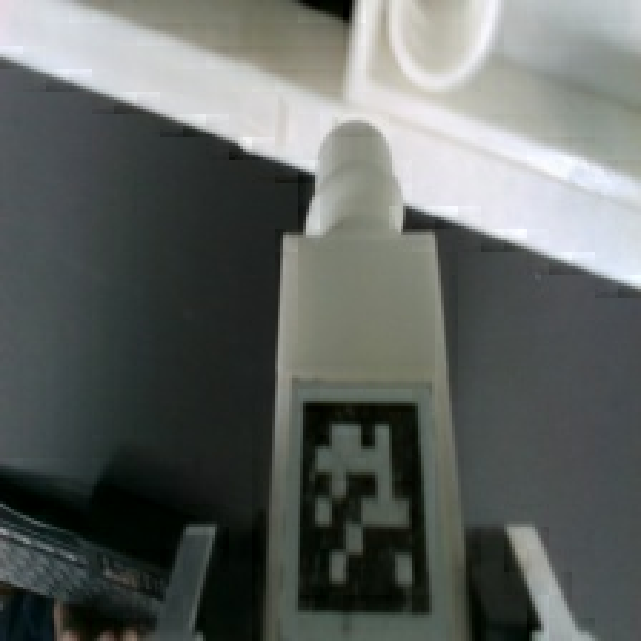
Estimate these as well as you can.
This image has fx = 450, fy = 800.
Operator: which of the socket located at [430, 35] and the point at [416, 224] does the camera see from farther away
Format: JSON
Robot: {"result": "point at [416, 224]"}
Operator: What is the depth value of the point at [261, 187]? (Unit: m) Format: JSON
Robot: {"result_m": 0.220}
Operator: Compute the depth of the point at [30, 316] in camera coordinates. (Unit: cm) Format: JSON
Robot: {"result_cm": 29.1}
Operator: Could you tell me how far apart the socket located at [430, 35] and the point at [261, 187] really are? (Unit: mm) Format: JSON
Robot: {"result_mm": 95}
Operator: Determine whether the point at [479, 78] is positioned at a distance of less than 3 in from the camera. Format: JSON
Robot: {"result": false}
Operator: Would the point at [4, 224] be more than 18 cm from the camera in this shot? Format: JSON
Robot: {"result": true}
